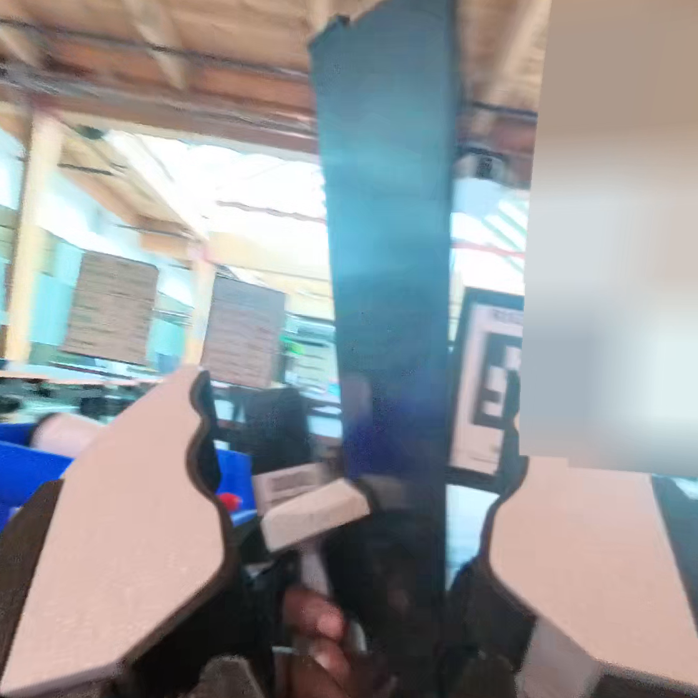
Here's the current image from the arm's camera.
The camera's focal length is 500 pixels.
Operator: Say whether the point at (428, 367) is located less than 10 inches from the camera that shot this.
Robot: yes
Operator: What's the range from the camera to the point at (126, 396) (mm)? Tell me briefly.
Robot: The distance between the lens and the point at (126, 396) is 4506 millimeters.
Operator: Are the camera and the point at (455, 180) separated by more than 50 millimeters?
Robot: yes
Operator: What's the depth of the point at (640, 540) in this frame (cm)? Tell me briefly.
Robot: Looking through the camera, the point at (640, 540) is about 7.2 centimeters away.
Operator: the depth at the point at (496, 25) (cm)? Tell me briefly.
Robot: The camera sees the point at (496, 25) at a depth of 353.5 centimeters.
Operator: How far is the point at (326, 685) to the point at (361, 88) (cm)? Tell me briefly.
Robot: The distance separating the point at (326, 685) and the point at (361, 88) is roughly 19.2 centimeters.
